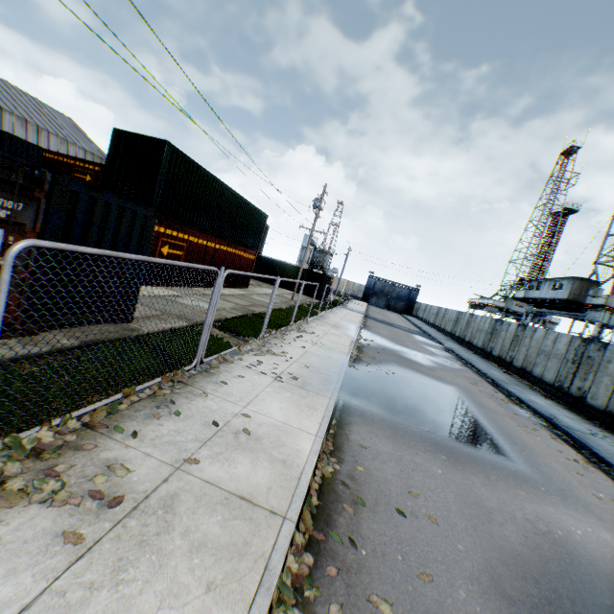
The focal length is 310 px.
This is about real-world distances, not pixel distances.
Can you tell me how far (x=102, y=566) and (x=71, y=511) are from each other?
636mm

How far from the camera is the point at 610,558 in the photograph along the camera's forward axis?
459 cm

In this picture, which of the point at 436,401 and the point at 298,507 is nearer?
the point at 298,507

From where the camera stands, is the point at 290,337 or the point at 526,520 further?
the point at 290,337

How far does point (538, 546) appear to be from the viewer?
4.39 meters

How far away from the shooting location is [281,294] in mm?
28906

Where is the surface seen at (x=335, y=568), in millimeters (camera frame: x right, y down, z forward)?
(288, 2658, 3121)

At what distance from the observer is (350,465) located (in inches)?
196

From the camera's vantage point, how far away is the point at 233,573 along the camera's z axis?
258 centimetres

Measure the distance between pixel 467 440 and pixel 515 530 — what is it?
298 centimetres

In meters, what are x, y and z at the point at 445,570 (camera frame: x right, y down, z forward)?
(1.58, 3.00, 3.50)

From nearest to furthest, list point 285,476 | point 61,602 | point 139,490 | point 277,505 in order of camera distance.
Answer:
point 61,602 → point 139,490 → point 277,505 → point 285,476

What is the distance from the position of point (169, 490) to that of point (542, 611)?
4.24 metres

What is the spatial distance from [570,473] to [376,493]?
6.15 metres

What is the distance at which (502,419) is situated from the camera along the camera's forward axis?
10125 mm

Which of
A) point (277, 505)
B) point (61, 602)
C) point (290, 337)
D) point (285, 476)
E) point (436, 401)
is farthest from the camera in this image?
point (290, 337)

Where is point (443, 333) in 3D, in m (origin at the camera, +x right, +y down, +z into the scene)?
(17.81, 3.44, 40.00)

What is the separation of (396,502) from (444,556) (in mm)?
841

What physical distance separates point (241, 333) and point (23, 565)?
848cm

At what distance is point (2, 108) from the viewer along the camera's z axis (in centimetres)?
3828

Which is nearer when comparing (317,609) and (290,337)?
(317,609)

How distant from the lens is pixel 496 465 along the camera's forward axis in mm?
6578

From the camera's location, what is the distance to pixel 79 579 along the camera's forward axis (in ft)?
7.27
